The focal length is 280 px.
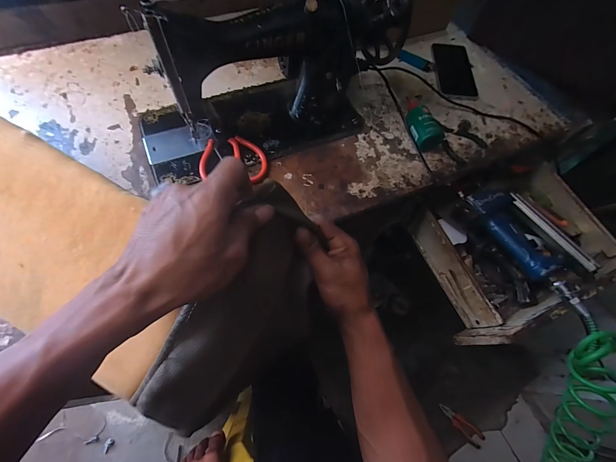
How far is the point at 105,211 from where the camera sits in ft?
0.817

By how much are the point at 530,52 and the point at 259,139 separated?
0.592 metres

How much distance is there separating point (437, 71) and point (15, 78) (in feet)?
2.690

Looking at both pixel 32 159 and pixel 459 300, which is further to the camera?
pixel 459 300

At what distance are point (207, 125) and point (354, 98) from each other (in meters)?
0.286

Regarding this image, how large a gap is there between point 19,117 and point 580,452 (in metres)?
1.154

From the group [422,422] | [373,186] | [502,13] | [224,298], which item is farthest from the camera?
[502,13]

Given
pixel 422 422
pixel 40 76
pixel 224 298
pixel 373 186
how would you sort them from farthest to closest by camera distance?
pixel 40 76
pixel 373 186
pixel 422 422
pixel 224 298

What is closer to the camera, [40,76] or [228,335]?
[228,335]

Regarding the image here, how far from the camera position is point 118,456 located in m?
0.836

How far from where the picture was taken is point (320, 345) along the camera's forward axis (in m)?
0.567

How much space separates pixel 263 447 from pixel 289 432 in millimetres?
41

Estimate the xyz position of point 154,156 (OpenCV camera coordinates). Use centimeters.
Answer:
(-25.3, -12.3, 45.9)

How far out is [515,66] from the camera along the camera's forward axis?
60.4 centimetres

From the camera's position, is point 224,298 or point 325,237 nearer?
point 224,298

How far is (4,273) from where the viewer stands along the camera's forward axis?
278 millimetres

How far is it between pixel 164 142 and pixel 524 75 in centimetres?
73.9

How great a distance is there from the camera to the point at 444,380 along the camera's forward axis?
1.023m

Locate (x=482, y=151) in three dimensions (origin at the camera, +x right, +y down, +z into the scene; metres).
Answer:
(0.318, -0.144, 0.507)

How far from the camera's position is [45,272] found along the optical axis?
0.886 ft

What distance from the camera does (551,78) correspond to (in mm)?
561

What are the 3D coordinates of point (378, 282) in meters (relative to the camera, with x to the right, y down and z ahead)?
(0.253, 0.184, 1.007)

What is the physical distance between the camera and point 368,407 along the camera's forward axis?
0.311 metres
